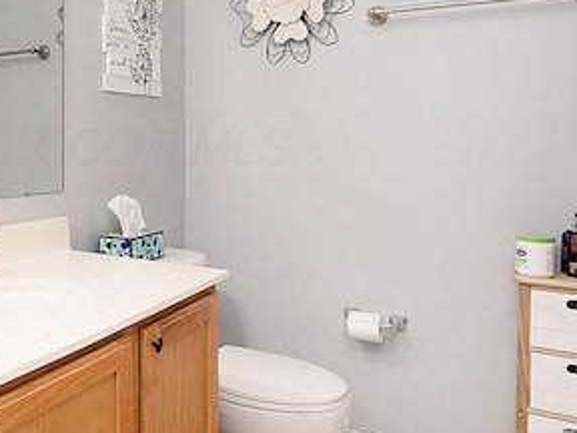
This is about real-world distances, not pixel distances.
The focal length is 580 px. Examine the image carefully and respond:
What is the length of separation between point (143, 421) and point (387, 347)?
4.04ft

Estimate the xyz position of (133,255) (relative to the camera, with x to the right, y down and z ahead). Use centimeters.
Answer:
(-53, 13, 192)

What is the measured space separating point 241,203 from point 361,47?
79 cm

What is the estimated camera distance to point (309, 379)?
6.55ft

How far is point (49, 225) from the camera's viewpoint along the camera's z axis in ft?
5.59

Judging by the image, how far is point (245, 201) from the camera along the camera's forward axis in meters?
2.46

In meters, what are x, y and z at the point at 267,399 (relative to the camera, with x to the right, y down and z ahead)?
(-0.08, 0.55, 1.88)

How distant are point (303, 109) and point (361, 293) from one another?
738 mm

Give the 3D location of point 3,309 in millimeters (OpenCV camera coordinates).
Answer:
(-688, 229, 1319)

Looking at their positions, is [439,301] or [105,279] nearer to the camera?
[105,279]

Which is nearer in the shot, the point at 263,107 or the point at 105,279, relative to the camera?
the point at 105,279

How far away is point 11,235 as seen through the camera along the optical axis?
5.12 feet

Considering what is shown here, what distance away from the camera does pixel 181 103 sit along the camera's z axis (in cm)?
245

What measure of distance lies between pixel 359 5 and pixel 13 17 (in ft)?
4.22

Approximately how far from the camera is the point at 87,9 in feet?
5.94

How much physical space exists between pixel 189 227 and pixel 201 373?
1056 millimetres

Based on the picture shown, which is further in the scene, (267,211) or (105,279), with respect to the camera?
(267,211)

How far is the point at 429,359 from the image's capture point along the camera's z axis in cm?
231

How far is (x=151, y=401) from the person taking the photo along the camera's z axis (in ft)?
4.38

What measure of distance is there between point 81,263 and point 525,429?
1.41 meters

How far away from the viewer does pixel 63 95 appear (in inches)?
68.4
